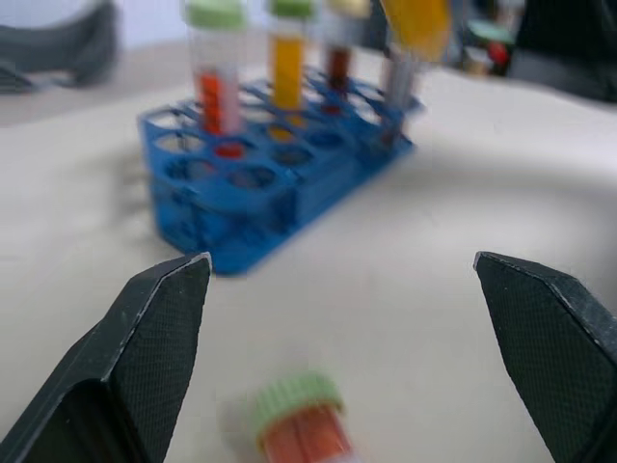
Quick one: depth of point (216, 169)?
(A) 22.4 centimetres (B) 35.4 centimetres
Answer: (A) 22.4 centimetres
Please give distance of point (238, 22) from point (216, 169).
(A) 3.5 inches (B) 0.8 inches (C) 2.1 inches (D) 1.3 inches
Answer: (A) 3.5 inches
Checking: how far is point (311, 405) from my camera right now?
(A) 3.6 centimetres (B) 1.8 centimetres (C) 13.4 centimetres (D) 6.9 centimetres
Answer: (C) 13.4 centimetres
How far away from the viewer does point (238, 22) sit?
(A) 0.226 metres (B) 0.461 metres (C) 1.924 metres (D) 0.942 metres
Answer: (A) 0.226 metres
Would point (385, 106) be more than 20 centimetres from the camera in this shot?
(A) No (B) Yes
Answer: (B) Yes
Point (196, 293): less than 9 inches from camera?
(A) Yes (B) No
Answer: (A) Yes
